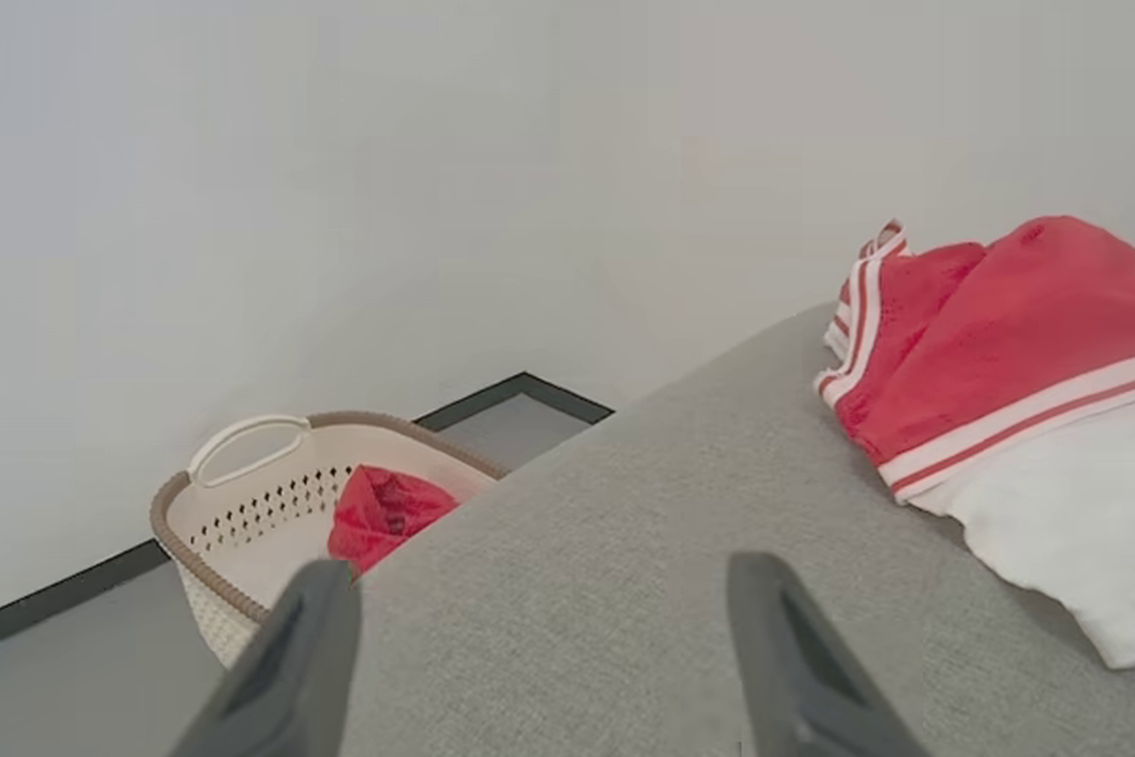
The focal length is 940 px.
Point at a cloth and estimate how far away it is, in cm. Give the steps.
Location: (396, 504)
Endpoints: (327, 544), (419, 477)
Span in pixels = √((419 − 327)² + (544 − 477)²) = 114 px
True span ≈ 10.1 cm
Depth = focal length × true span ÷ span in pixels = 940 × 10.1 ÷ 114 = 83.3 cm
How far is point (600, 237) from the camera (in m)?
1.036
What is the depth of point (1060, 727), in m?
0.276
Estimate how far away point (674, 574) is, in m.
0.345
